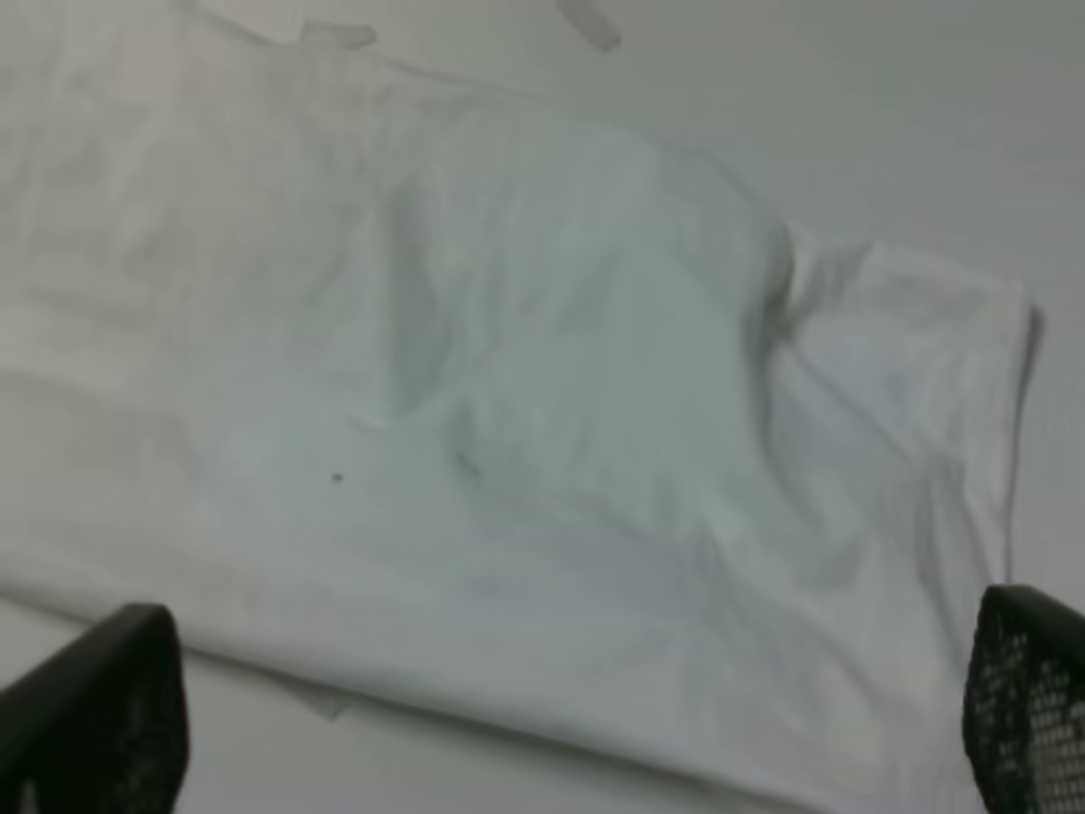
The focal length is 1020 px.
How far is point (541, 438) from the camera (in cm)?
36.4
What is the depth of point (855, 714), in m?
0.336
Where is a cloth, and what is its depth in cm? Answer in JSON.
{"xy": [465, 406], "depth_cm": 38.2}
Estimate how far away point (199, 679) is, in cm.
38.2
